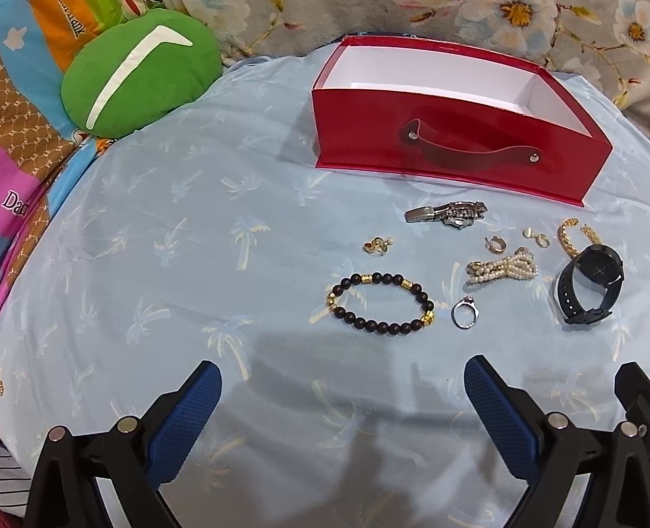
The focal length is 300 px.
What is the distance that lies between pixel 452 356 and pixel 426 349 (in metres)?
0.019

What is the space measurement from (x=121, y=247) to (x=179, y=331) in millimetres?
149

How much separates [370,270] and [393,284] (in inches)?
0.85

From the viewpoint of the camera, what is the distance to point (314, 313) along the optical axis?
0.214 meters

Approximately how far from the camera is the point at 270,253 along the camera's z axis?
0.820 ft

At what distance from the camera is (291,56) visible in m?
0.544

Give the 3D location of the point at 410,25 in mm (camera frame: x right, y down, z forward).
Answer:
(163, -483, 436)

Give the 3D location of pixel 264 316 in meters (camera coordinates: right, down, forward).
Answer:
(-0.045, 0.039, 0.217)

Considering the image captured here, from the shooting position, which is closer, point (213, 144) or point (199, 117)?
point (213, 144)

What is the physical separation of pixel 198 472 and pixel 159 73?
0.652 m

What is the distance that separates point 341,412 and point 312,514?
0.073 metres

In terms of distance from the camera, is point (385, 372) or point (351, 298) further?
point (351, 298)

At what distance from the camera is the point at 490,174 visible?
271mm

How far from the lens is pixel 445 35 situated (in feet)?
1.441

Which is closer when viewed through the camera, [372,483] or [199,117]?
[372,483]

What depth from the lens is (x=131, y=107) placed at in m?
0.435

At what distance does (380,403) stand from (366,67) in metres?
0.476

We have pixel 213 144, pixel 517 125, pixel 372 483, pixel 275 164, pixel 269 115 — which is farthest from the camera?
pixel 269 115

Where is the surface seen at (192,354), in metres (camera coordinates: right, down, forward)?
(-0.102, 0.068, 0.204)

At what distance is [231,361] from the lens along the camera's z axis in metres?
0.198

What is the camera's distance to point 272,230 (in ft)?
0.869

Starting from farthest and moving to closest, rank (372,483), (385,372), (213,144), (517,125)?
(213,144) > (517,125) > (385,372) > (372,483)

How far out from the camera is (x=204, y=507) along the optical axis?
0.451 ft
